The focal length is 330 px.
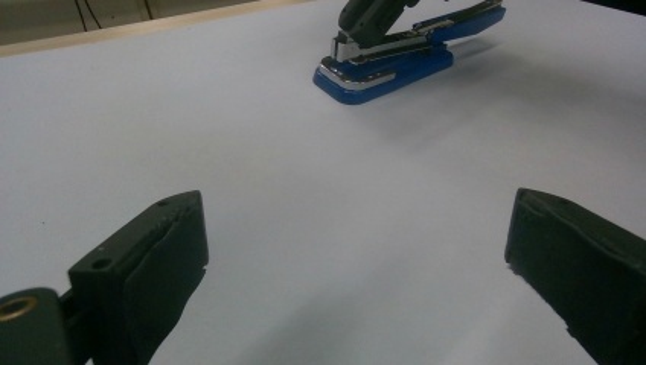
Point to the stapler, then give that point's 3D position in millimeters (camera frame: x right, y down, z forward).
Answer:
(381, 64), at (48, -98, 274)

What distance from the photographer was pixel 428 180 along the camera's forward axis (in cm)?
20.6

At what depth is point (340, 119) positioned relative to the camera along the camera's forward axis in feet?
0.811

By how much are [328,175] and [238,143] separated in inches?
2.62

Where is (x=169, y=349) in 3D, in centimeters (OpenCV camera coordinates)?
(-6.2, 6.7, 13.2)

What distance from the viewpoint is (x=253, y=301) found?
147 millimetres

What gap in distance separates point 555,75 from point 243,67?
293 mm

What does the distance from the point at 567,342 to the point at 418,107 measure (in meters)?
0.180

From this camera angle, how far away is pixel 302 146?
0.224m

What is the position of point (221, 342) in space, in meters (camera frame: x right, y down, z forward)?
(-0.042, 0.066, 0.134)

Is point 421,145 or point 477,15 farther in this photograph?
point 477,15

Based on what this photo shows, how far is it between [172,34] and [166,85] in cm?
10.7

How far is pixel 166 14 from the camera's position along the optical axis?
1.302 m

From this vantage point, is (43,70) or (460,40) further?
(460,40)

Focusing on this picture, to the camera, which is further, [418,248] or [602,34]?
[602,34]

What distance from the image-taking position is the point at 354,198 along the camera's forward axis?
0.633 ft

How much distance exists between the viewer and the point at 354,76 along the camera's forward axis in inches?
10.20

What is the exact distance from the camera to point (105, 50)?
0.312 metres
